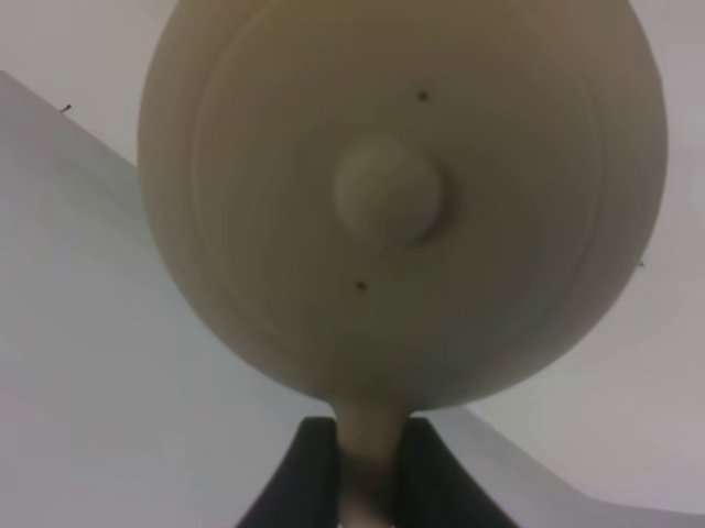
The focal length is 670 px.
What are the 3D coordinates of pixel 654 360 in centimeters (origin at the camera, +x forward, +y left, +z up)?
(31.6, -14.2, -4.6)

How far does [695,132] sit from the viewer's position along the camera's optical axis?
22.1 cm

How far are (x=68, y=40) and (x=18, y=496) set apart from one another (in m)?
0.22

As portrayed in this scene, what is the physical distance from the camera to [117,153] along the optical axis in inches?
12.41

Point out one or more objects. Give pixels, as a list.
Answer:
- brown teapot (397, 199)

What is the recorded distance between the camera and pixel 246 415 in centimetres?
37.6

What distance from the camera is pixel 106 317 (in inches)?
13.45

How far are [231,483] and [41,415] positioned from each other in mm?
105

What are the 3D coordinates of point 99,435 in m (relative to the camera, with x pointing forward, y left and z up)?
(0.343, 0.128, -0.088)

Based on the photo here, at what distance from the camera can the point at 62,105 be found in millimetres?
296

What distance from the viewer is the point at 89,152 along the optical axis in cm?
31.8

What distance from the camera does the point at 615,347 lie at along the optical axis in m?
0.32

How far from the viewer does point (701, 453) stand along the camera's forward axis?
0.37 metres

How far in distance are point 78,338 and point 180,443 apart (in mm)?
77

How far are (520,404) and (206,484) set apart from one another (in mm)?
179
